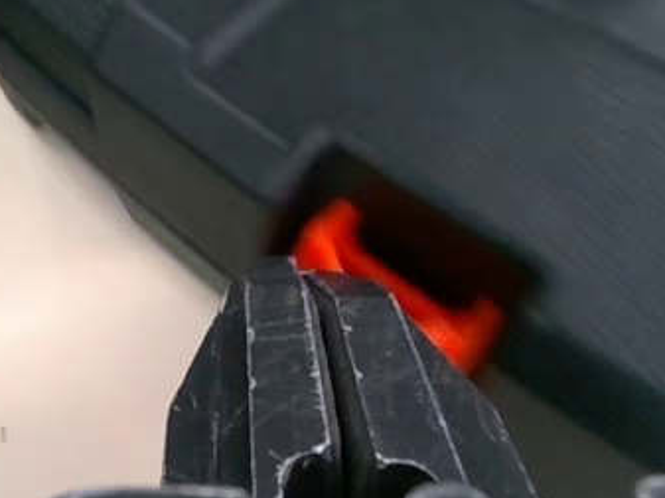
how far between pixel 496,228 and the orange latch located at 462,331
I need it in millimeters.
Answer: approx. 16 mm
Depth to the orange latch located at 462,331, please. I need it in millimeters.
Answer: approx. 117 mm
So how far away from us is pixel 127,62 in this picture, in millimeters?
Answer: approx. 129 mm
